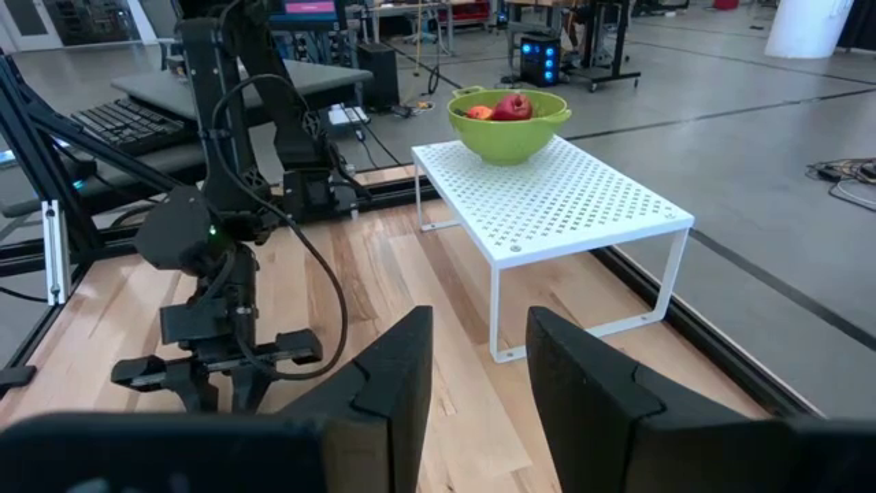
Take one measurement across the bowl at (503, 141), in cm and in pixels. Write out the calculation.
Physical size ≈ 12.5 cm
Edges: (452, 123), (556, 130)
Size in the image = √((556 - 452)² + (130 - 123)²) = 104 px
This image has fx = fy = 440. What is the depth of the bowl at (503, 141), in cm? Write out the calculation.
Distance = focal length × physical size / size in the image = 440 × 12.5 / 104 = 52.9 cm
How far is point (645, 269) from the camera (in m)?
0.608
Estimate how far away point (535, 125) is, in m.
0.505
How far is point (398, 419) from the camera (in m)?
0.063
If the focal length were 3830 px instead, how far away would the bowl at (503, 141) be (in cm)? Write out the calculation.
Distance = focal length × physical size / size in the image = 3830 × 12.5 / 104 = 460.3 cm
